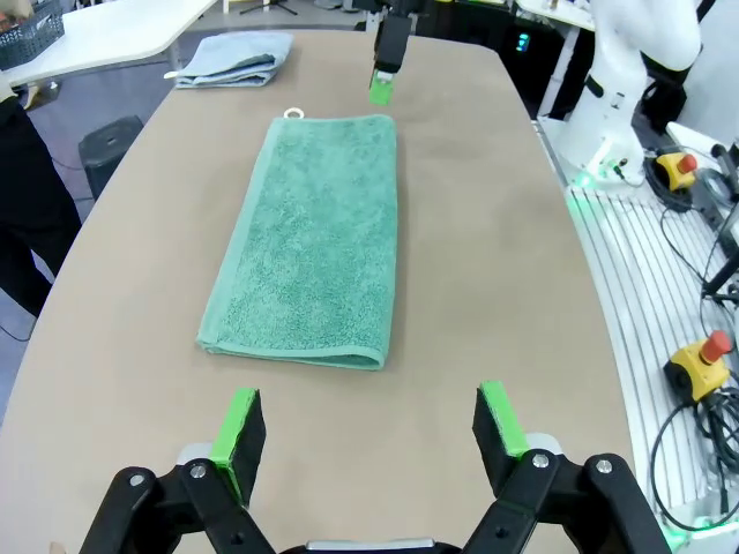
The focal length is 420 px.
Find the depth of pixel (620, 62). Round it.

About 57 centimeters

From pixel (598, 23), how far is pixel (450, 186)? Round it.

About 48 centimeters

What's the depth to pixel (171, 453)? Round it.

About 29 centimeters

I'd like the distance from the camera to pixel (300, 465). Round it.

About 30 centimeters

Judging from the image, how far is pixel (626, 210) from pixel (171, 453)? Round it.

About 84 centimeters

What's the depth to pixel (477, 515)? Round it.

About 28 centimeters

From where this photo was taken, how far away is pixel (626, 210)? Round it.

About 71 centimeters

